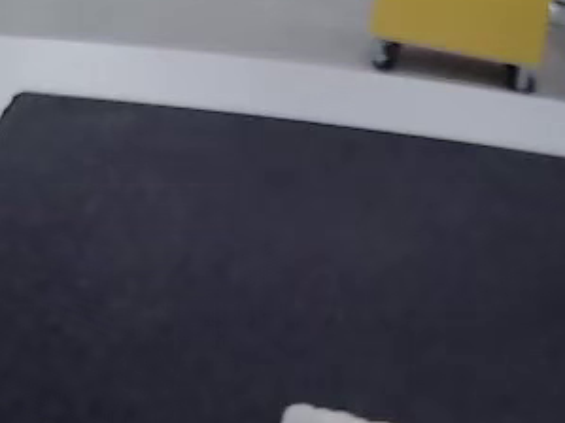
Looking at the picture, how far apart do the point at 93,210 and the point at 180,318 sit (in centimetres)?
15.0

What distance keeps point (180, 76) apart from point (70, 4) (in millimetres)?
3775

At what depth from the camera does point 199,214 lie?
69.6 cm

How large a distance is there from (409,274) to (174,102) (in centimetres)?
35.5

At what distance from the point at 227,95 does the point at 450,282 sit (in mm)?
384

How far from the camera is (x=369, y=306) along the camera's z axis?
1.984 ft

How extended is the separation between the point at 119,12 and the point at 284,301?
4091mm

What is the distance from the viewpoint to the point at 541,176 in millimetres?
863

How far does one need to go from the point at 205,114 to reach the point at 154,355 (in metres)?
0.407

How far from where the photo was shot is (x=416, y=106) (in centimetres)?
102.0

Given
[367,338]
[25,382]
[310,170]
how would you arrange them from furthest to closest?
1. [310,170]
2. [367,338]
3. [25,382]

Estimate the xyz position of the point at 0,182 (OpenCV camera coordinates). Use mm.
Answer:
(-196, -22, 706)

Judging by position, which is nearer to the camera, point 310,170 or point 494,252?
point 494,252

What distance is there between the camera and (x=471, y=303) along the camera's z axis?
24.65 inches

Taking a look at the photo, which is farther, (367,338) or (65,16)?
(65,16)

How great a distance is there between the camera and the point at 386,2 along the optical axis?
4145 mm

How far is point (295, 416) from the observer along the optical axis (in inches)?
19.18

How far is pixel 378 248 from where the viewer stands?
68.2 cm

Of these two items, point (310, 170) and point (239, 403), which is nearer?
point (239, 403)

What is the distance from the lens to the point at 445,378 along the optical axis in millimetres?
538

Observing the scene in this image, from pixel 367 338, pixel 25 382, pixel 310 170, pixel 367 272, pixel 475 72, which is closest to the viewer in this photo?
pixel 25 382

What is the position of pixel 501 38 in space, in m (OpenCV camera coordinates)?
(0.885, -0.711, 4.103)

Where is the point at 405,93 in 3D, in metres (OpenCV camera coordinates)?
(0.125, -0.121, 1.053)
